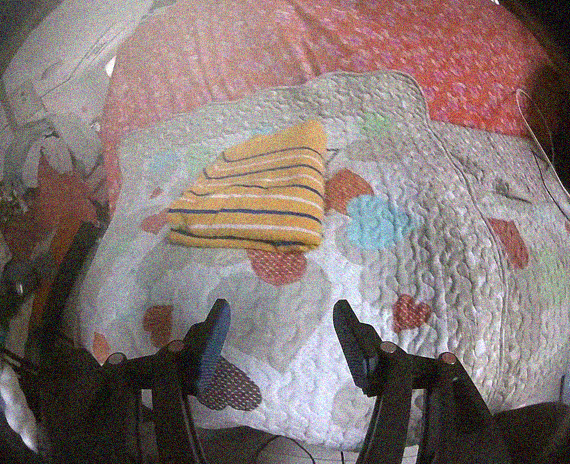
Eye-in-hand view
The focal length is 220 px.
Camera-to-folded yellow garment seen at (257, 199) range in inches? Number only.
10.2
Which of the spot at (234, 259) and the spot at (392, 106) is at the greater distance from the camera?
spot at (392, 106)
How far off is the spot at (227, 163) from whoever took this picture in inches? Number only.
13.4
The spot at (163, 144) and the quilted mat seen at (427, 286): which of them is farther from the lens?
spot at (163, 144)
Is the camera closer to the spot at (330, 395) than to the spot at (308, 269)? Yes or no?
yes
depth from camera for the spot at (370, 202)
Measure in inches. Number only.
11.3
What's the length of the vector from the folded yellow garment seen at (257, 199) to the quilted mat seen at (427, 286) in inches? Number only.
9.0
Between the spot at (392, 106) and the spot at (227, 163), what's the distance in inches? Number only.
15.0
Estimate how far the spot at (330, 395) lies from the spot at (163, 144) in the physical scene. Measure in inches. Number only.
27.0
